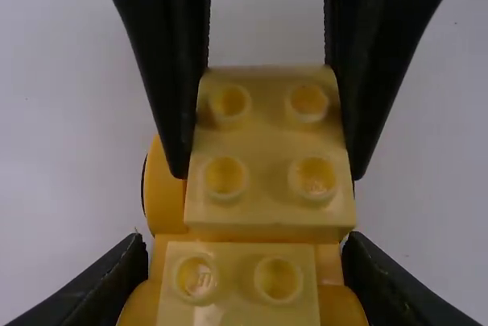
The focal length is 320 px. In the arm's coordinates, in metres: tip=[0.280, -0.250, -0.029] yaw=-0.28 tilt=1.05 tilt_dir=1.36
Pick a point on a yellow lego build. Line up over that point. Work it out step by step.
Yellow lego build: pixel (234, 315)
Spot straight below the gripper: (238, 252)
Gap right in the image ≈ 0.003 m
Gap up in the image ≈ -0.020 m
Image right, in the arm's axes = (cos(yaw), sin(yaw)) = (cos(-0.28), sin(-0.28)) = (0.961, -0.276)
Image up, in the arm's axes = (-sin(yaw), cos(yaw)) = (0.276, 0.961)
Move = gap right · image right + gap up · image up = 0.003 · (0.961, -0.276) + (-0.020) · (0.276, 0.961) = (-0.003, -0.020) m
Goal = tip + move = (0.280, -0.250) + (-0.003, -0.020) = (0.277, -0.270) m
Length of the move = √((-0.003)² + (-0.020)²) = 0.02022 m
Lined up before moving (within 0.02 m)? 0.02022 ≥ 0.02, so no
